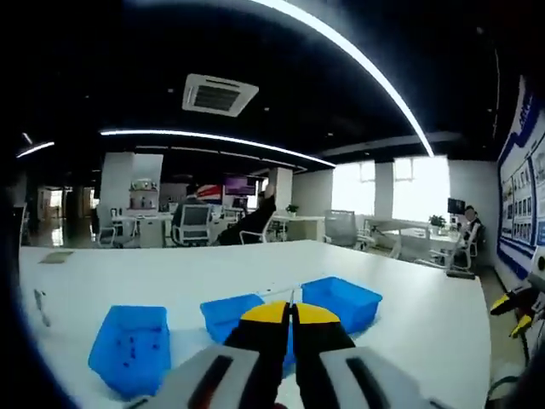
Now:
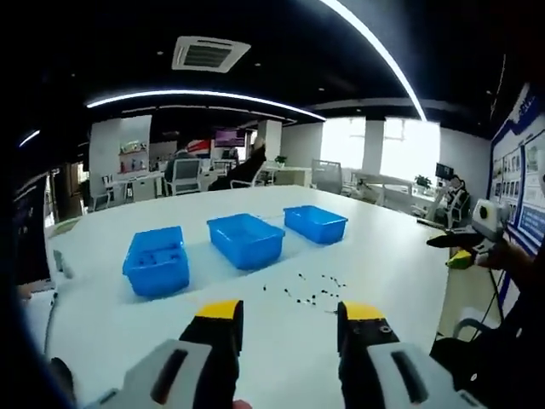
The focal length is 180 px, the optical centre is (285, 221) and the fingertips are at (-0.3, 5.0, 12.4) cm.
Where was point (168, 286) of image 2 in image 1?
[146, 389]
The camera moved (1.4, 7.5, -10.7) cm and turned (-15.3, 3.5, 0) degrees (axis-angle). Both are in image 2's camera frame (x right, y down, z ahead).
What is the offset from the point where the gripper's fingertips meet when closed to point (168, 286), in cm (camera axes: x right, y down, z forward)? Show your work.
Same point in image 1: (146, 389)
Lens distortion: too large to triangulate
Estimated depth ~ 23.6 cm
Right of the camera ~ -19.3 cm
Down from the camera ~ 10.7 cm
From the fingertips = (right, down, depth) - fingertips = (-19.3, 10.7, 23.6) - (-0.3, 5.0, 12.4) = (-19.0, 5.7, 11.2) cm
If I closed now, would that point be between the fingertips? no
